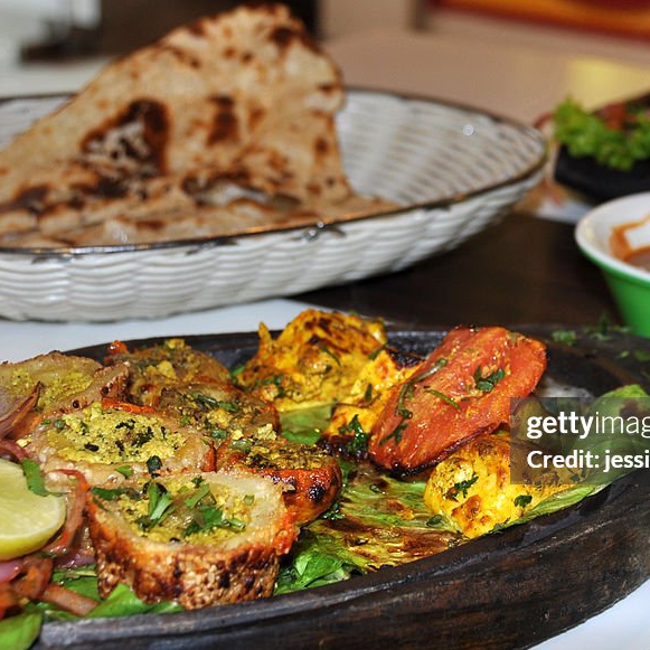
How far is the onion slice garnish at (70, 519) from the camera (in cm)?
34.7
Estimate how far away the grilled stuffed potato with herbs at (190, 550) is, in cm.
33.5
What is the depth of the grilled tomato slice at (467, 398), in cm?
41.4
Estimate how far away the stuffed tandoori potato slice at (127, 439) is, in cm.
37.1
